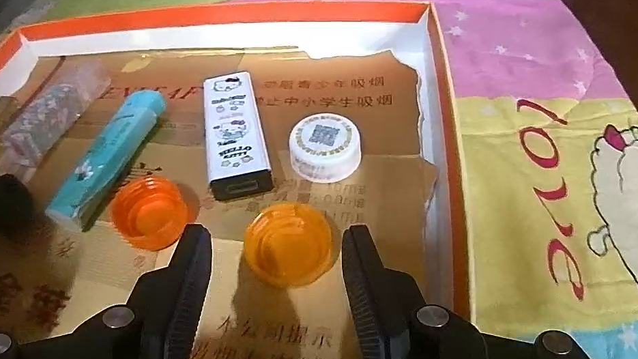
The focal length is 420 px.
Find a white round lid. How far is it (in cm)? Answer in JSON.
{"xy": [325, 145], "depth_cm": 17.0}
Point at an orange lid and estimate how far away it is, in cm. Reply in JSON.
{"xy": [288, 250], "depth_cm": 14.3}
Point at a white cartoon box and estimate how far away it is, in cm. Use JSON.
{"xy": [235, 138], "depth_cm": 17.8}
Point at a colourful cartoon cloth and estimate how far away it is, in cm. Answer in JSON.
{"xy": [561, 97], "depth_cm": 19.6}
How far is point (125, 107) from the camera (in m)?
0.21
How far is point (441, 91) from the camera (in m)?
0.18
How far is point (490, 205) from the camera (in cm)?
15.7
